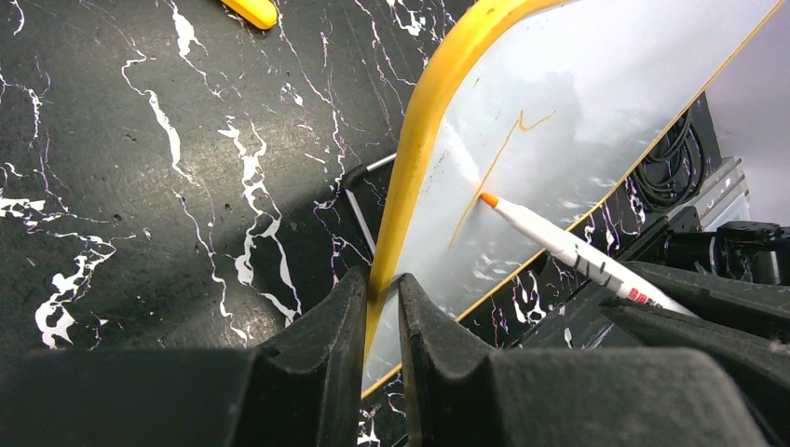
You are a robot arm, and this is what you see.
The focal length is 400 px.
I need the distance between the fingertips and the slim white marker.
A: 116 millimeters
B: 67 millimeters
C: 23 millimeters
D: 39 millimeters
B
